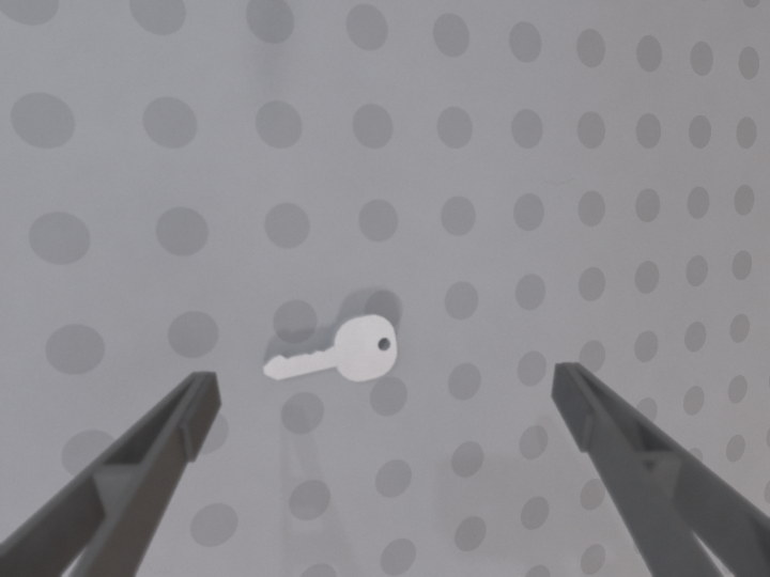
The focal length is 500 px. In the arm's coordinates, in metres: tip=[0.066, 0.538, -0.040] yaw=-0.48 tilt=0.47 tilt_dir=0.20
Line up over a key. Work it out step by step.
Key: at (344, 352)
Spot straight below the gripper: (325, 339)
Error right in the image ≈ 0.004 m
Error up in the image ≈ -0.003 m
Image right, in the arm's axes = (cos(yaw), sin(yaw)) = (cos(-0.48), sin(-0.48)) = (0.887, -0.462)
Image up, in the arm's axes = (-sin(yaw), cos(yaw)) = (0.462, 0.887)
Move = error right · image right + error up · image up = 0.004 · (0.887, -0.462) + (-0.003) · (0.462, 0.887) = (0.002, -0.005) m
Target = tip + move = (0.066, 0.538) + (0.002, -0.005) = (0.068, 0.533) m
Distance to move = √(0.002² + (-0.005)²) = 0.005 m
Already lined up (within 0.02 m)? 0.005 < 0.02, so yes
